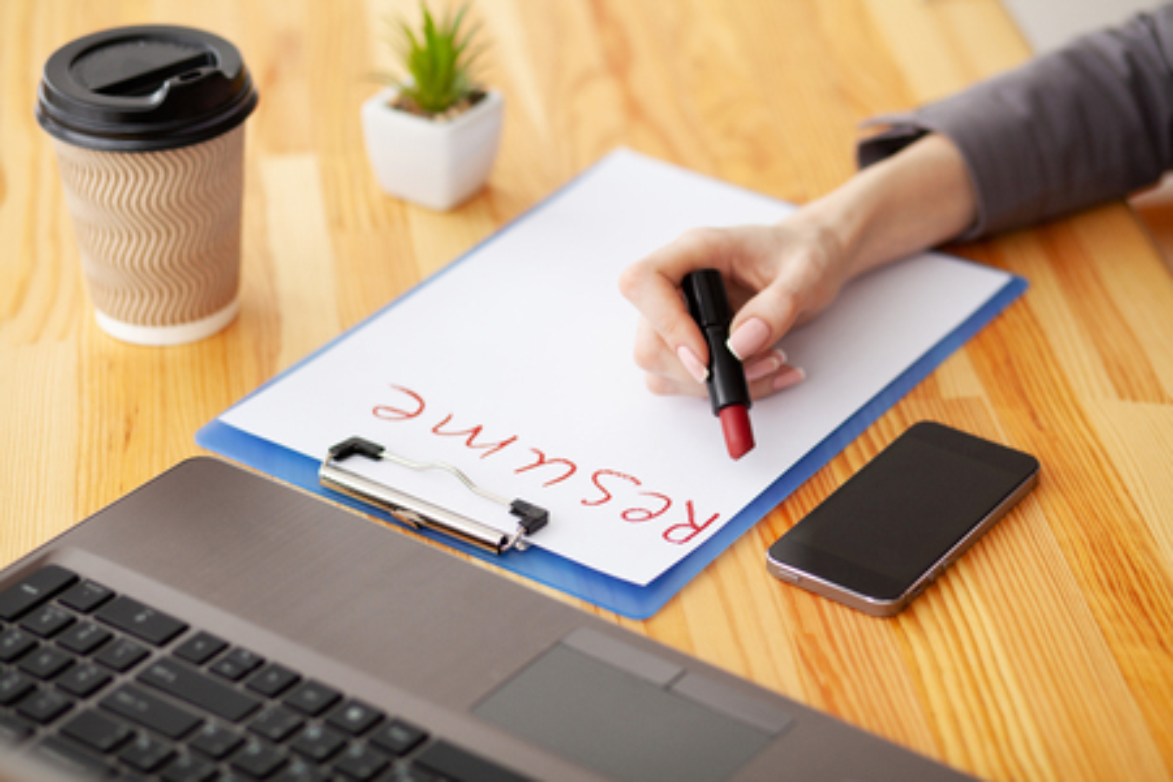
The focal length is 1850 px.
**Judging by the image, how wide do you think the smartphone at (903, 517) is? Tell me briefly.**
Around 51 millimeters across.

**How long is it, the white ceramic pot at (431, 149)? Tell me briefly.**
It's 63 millimeters long.

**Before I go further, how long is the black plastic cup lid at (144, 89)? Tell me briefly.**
Probably 89 millimeters.

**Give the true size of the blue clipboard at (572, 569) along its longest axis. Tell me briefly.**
I'd put the blue clipboard at (572, 569) at 322 millimeters.

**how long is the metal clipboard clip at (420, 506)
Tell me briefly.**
86 millimeters or so.

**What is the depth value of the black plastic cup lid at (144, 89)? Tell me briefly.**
Close to 773 millimeters.

